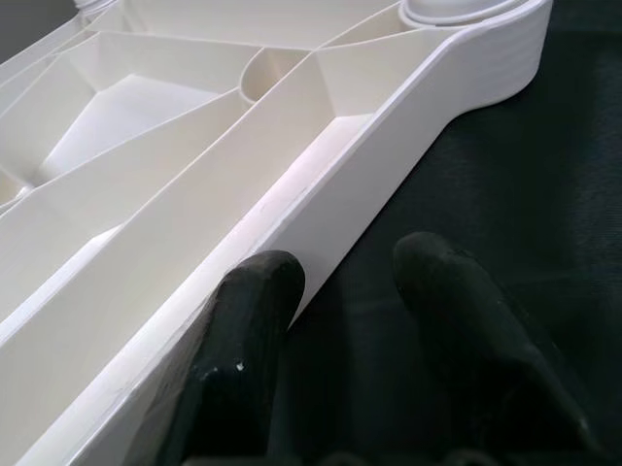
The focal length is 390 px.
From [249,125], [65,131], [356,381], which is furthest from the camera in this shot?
[65,131]

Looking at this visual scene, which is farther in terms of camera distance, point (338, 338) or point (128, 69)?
point (128, 69)

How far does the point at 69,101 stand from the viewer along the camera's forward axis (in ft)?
0.836

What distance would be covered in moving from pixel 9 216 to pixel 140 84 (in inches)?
5.56

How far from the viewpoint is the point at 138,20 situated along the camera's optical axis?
296 mm

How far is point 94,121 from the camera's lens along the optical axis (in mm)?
245

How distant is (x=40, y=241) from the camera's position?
15.5cm

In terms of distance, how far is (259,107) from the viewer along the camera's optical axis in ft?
0.466

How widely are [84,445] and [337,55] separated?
0.458ft

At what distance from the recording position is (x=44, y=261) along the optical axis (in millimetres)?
158

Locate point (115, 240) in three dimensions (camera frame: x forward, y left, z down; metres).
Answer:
(0.116, 0.058, 0.004)

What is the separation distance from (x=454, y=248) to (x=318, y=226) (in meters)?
0.038

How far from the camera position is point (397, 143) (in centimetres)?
11.8

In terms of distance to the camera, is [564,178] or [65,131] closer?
[564,178]

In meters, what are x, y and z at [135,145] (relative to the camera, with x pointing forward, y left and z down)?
(0.164, 0.074, -0.035)

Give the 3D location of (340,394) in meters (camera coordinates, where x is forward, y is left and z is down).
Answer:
(0.100, -0.007, 0.043)

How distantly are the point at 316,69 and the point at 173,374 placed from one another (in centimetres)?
12.6

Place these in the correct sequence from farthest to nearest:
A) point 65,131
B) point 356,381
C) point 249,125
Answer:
1. point 65,131
2. point 249,125
3. point 356,381

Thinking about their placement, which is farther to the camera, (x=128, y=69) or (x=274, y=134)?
(x=128, y=69)

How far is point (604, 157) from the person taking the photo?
121 millimetres

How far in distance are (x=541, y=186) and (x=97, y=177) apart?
165 mm

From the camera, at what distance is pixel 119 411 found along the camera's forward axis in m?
0.076
